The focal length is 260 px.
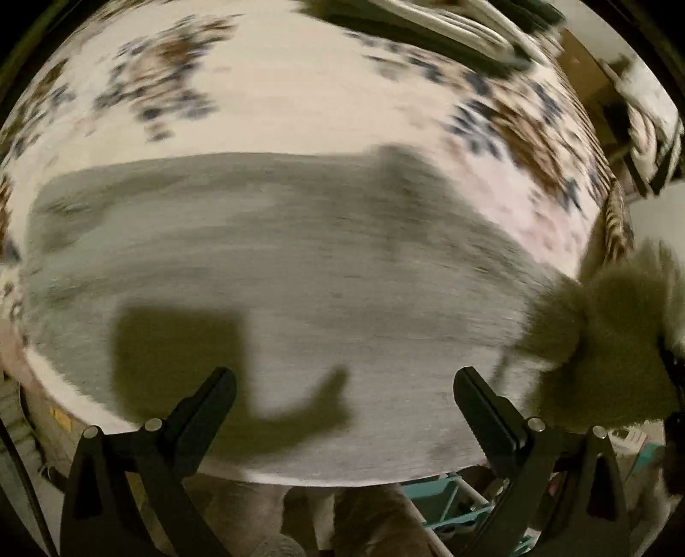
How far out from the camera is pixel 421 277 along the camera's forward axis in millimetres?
207

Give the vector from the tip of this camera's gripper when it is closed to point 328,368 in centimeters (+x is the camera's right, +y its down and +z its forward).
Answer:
(-1.2, 2.3, 5.9)

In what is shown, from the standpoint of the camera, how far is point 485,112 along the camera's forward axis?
0.720 ft

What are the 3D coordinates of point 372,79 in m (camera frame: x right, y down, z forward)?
(0.027, -0.205, 0.191)

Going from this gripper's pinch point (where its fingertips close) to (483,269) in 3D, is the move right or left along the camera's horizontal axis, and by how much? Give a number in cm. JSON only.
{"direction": "right", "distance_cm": 12.7}

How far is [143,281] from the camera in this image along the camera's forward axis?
16.7 centimetres

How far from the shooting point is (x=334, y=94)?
184 millimetres

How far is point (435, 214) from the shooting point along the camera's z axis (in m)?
0.21

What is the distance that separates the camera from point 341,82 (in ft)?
0.61

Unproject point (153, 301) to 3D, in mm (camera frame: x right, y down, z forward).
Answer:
(-153, 8, 168)

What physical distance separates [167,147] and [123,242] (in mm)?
91

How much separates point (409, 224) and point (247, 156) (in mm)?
147

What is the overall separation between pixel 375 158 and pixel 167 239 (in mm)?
186

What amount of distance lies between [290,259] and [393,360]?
0.364 ft

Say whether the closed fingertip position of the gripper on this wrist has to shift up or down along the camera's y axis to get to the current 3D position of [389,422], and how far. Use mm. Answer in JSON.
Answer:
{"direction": "down", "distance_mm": 73}

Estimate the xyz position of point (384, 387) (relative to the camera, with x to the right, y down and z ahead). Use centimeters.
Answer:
(3.2, 7.6, 19.6)

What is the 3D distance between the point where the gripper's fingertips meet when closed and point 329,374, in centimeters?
6.5

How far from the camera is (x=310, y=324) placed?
190 mm

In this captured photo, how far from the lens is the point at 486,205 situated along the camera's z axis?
0.695ft

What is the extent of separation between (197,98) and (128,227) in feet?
0.43

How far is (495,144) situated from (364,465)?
1.138ft

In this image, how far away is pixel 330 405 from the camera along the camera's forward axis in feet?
0.61
